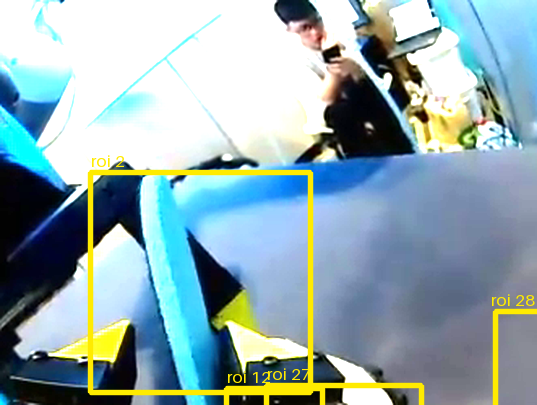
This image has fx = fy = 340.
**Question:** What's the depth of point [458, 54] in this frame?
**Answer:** ~1476 millimetres

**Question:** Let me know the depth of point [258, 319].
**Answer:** ~316 millimetres

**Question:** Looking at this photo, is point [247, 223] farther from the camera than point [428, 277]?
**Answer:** yes

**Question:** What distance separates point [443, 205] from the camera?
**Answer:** ~289 millimetres

